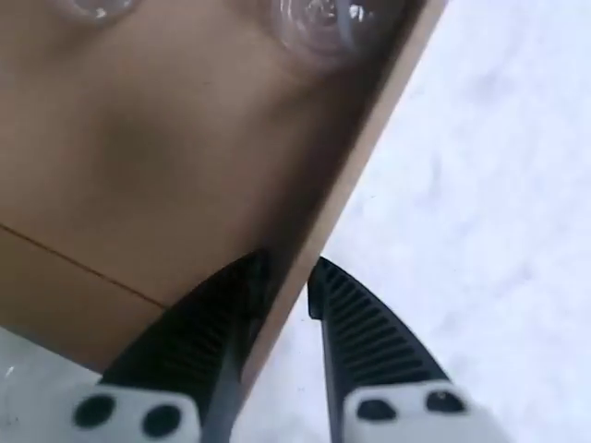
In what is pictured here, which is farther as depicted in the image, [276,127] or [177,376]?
[276,127]

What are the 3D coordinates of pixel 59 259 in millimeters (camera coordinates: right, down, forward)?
(-91, 14, 155)

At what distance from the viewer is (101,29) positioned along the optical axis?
153 mm

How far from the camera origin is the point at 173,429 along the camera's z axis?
0.237ft

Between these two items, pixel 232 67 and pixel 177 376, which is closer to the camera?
pixel 177 376

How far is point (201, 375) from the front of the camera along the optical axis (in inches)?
3.43

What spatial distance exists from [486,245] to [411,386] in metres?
0.08

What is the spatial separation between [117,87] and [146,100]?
0.01 metres

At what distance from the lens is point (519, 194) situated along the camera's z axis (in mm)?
145

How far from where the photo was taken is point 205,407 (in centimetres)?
7.9

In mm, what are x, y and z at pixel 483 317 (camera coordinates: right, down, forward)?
(63, 34, 149)

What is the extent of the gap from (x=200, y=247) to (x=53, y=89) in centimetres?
8.0

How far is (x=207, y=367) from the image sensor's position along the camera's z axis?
0.293 feet

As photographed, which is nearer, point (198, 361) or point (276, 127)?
point (198, 361)

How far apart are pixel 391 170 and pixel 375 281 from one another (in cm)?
4.0

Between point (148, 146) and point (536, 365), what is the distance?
0.529 feet

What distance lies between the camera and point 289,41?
0.500 ft

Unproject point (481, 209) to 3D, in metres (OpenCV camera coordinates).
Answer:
(0.062, -0.004, 0.146)

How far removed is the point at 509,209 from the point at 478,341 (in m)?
0.05

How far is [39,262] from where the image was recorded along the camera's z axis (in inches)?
6.07

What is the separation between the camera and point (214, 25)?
153 millimetres
